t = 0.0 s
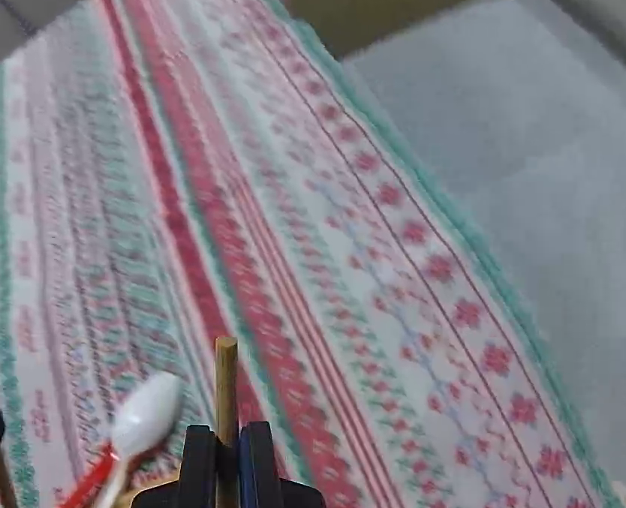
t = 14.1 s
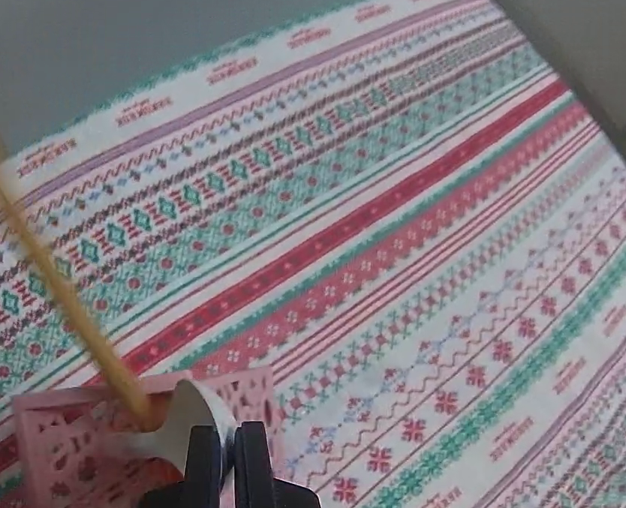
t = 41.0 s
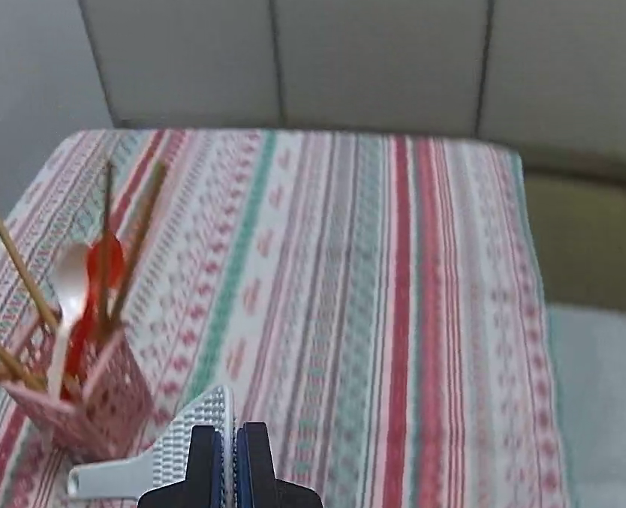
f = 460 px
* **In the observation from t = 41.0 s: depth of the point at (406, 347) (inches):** 15
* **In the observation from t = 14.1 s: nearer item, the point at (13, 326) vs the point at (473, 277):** point at (13, 326)
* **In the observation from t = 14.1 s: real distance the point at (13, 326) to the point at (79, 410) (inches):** 3
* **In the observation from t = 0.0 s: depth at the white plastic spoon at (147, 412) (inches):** 9
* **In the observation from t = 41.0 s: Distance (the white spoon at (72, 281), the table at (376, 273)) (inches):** 10
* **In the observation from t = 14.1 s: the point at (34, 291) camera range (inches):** 8
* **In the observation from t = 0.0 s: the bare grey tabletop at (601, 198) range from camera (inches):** 21
